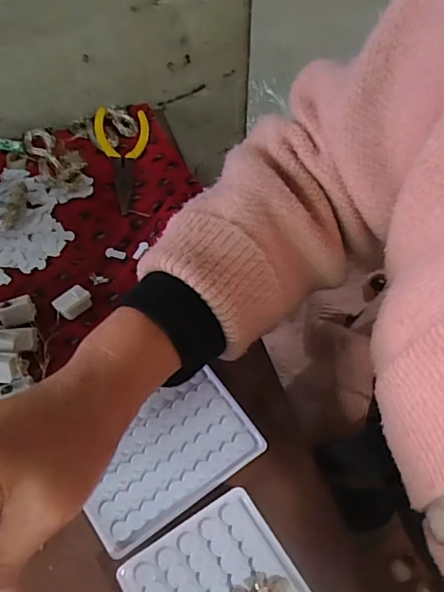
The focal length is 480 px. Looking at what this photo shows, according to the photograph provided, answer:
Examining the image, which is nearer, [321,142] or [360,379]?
[321,142]

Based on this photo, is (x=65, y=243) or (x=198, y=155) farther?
(x=198, y=155)

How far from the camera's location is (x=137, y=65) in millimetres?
494

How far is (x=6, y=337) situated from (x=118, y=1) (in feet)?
1.002

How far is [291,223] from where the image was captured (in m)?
0.306

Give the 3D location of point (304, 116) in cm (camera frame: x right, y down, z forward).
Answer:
(5.4, -11.6, 32.6)

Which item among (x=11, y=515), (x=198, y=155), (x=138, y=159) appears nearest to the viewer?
(x=11, y=515)

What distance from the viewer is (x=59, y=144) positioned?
1.545 ft

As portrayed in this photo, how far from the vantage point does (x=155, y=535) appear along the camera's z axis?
0.305 meters

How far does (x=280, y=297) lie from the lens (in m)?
0.309

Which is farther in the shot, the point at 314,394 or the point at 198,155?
the point at 198,155

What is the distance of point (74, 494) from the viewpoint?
0.679 ft

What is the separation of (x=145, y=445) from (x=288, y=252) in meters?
0.173

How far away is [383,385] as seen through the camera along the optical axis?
0.930ft

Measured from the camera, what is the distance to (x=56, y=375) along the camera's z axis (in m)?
0.238

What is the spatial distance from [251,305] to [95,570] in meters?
0.208

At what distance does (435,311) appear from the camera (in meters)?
0.243

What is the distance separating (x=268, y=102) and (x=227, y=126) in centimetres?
117.5

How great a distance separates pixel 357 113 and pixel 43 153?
0.307 m

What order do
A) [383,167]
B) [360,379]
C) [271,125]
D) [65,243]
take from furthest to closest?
1. [65,243]
2. [360,379]
3. [271,125]
4. [383,167]

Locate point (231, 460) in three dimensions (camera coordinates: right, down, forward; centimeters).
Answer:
(0.6, 12.1, 33.8)

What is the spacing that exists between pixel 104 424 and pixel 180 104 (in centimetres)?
41.8

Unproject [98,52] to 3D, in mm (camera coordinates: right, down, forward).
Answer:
(-115, -224, 469)
